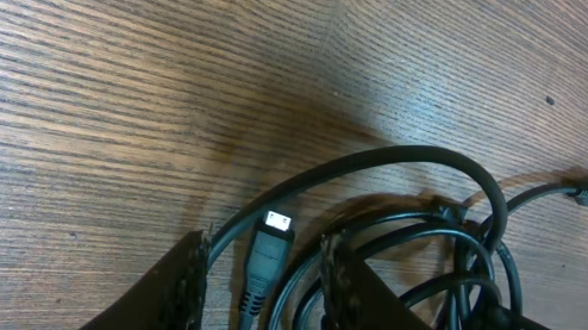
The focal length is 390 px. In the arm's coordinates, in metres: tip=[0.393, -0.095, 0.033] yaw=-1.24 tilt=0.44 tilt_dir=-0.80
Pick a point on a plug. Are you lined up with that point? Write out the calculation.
Plug: at (273, 240)
Where the gripper would land: (216, 180)
Offset right in the picture ≈ 0.018 m
Offset up in the picture ≈ -0.023 m
Picture right, in the arm's axes = (cos(yaw), sin(yaw)) = (cos(-1.24), sin(-1.24)) = (0.325, -0.946)
Picture up, in the arm's axes = (-sin(yaw), cos(yaw)) = (0.946, 0.325)
Move = offset right · picture right + offset up · picture up = 0.018 · (0.325, -0.946) + (-0.023) · (0.946, 0.325) = (-0.016, -0.025) m
New position = tip + move = (0.393, -0.095) + (-0.016, -0.025) = (0.377, -0.120) m
Distance to move = √((-0.016)² + (-0.025)²) = 0.030 m
Lined up (within 0.02 m)? 0.030 ≥ 0.02, so no
